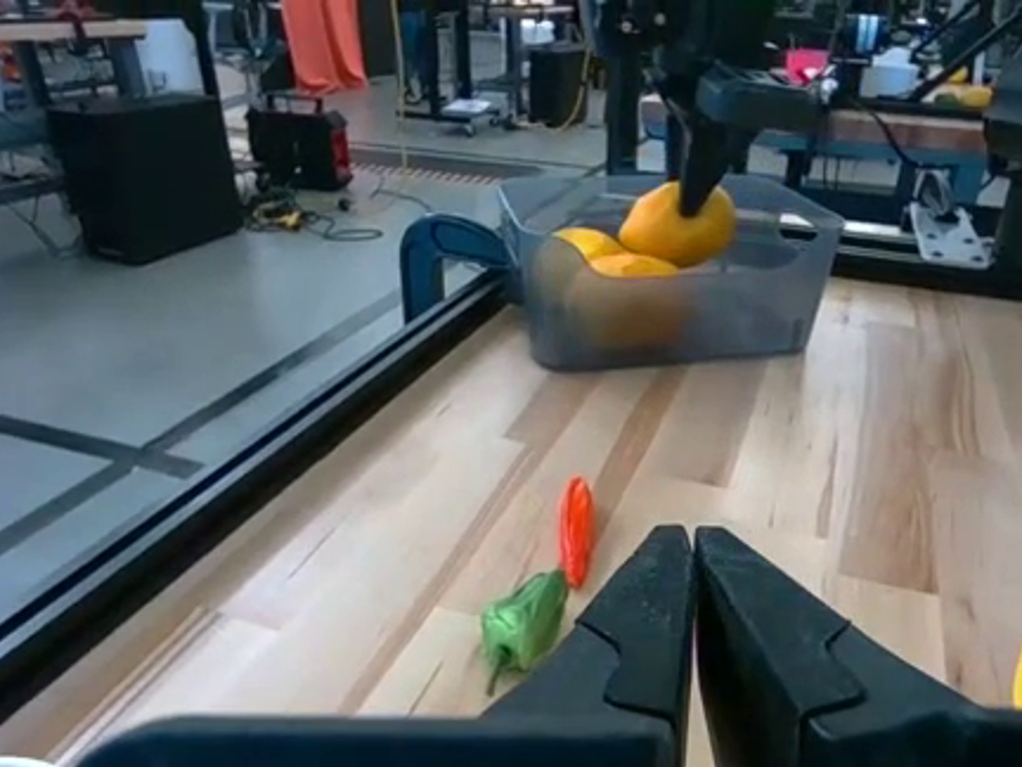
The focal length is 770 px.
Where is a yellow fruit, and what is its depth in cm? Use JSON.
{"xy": [661, 235], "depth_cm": 45.8}
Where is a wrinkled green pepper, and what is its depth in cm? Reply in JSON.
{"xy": [519, 619], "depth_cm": 24.5}
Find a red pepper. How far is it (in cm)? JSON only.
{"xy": [578, 512], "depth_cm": 31.4}
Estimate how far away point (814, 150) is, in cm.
155.3
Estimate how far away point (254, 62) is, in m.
4.447
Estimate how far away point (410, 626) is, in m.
0.270
